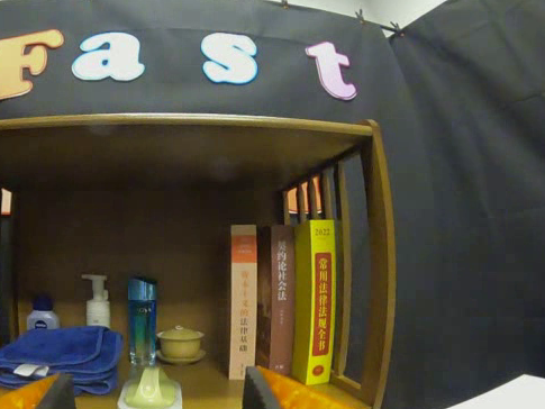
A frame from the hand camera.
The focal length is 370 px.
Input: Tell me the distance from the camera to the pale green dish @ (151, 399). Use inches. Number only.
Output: 13.8
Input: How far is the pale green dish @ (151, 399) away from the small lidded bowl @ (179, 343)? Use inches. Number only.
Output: 10.0
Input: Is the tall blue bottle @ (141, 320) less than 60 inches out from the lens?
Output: Yes
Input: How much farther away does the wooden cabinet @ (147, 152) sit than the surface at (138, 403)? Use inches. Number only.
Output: 5.9
